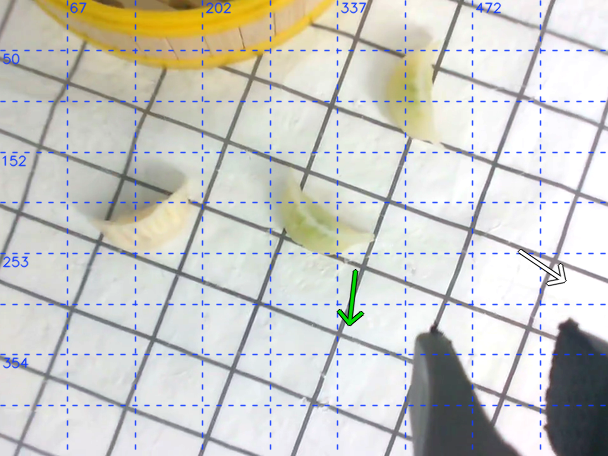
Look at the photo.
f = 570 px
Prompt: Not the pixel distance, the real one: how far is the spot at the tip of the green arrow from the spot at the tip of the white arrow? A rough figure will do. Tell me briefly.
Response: About 0.12 m apart.

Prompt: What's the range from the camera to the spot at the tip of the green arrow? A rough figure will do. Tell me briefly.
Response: Close to 0.32 m.

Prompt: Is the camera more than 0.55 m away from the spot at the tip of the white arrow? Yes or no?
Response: No

